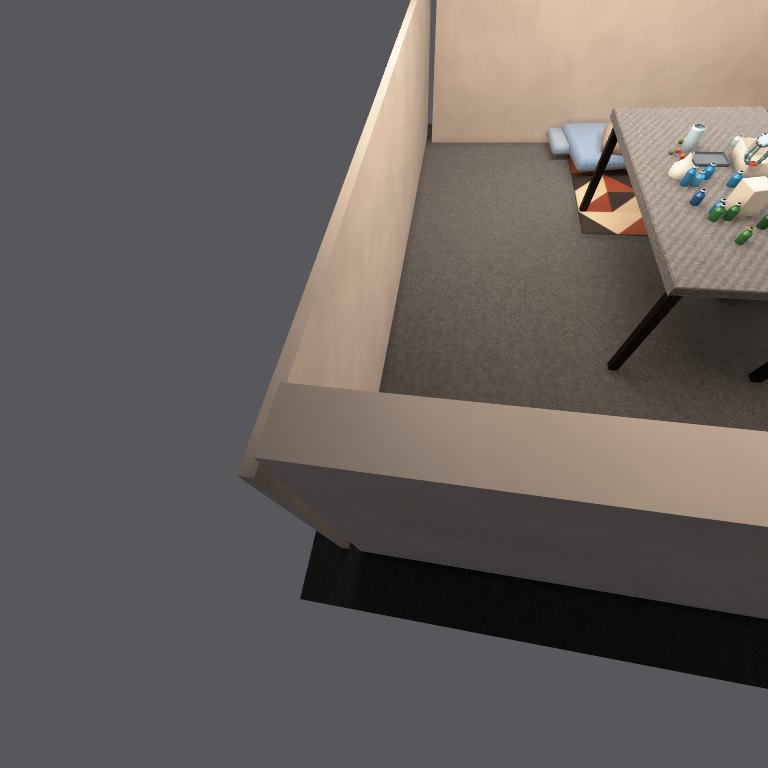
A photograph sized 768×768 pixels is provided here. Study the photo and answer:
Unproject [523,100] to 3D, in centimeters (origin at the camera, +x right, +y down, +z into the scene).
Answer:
(129.7, -263.6, 334.1)

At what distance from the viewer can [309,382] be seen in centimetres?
101.7

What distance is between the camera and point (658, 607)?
1.599 metres

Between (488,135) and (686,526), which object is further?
(488,135)

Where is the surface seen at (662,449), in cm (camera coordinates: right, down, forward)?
(43.7, 10.3, 56.4)

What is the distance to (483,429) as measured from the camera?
60.4 centimetres

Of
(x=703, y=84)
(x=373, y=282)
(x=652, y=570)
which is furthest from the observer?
(x=703, y=84)

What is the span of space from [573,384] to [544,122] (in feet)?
9.346

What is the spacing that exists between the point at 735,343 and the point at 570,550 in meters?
2.319

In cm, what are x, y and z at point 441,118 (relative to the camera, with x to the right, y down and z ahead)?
(57.1, -263.6, 356.8)

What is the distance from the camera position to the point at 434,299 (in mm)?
2637

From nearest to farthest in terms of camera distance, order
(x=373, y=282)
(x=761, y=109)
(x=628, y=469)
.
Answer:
(x=628, y=469), (x=373, y=282), (x=761, y=109)

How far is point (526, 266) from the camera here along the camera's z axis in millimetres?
2739

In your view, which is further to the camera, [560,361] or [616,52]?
[616,52]

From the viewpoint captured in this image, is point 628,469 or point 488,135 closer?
point 628,469

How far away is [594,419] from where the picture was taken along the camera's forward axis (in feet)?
1.963

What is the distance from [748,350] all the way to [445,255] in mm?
2051

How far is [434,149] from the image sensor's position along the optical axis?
12.118 feet

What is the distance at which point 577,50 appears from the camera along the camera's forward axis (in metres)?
2.994

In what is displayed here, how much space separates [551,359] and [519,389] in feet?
1.050

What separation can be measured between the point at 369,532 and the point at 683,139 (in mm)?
2849

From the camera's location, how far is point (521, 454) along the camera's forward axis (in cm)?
57.7

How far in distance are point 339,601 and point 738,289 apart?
227.9cm
